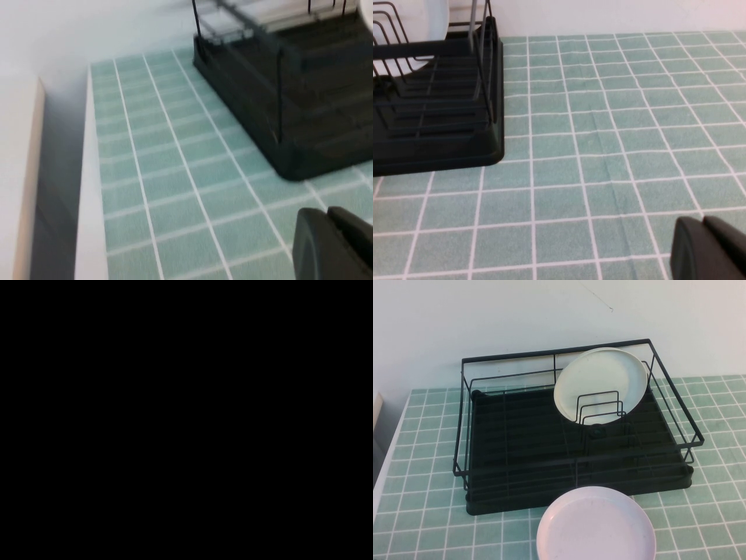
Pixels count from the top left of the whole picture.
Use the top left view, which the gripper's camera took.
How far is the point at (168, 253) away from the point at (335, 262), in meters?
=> around 0.239 m
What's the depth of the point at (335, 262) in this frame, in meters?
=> around 0.082 m
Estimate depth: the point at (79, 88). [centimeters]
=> around 67.9 cm
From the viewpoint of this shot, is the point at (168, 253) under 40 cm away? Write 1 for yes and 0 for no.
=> 1
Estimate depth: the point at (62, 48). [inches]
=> around 24.9 in
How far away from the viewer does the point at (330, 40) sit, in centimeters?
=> around 57.8 cm
